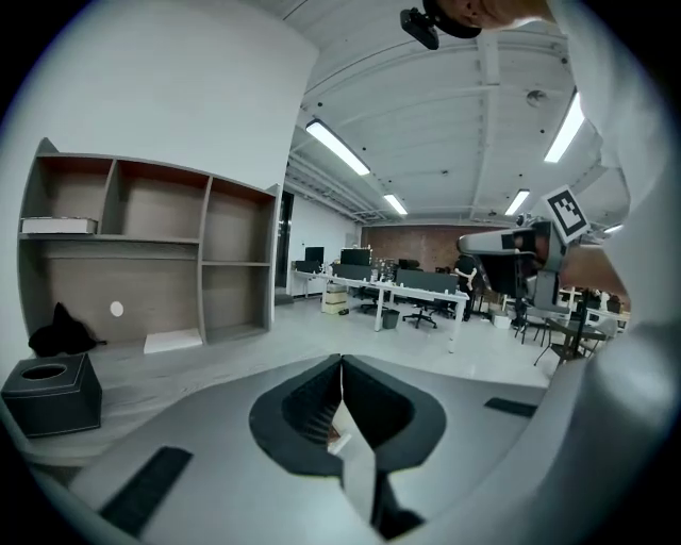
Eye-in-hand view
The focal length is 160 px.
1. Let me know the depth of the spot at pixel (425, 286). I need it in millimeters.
Approximately 2041 mm
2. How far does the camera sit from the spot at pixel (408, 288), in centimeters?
Approximately 215.2 cm
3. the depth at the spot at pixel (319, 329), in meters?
Approximately 2.480 m
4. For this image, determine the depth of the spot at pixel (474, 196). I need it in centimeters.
Approximately 290.9 cm
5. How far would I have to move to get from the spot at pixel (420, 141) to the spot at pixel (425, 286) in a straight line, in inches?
Approximately 85.2 in
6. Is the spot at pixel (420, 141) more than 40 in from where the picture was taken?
Yes
